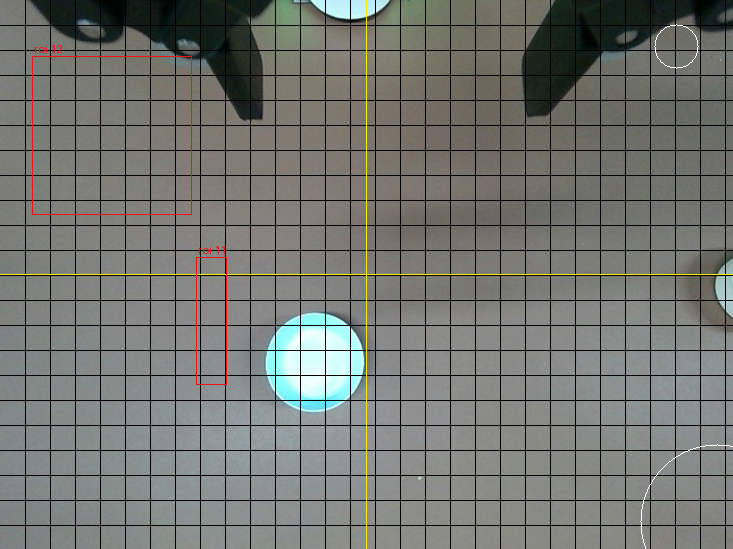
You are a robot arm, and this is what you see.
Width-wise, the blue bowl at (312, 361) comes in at 5.0 inches.
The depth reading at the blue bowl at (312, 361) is 23.0 inches.
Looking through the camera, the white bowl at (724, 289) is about 24.0 inches away.
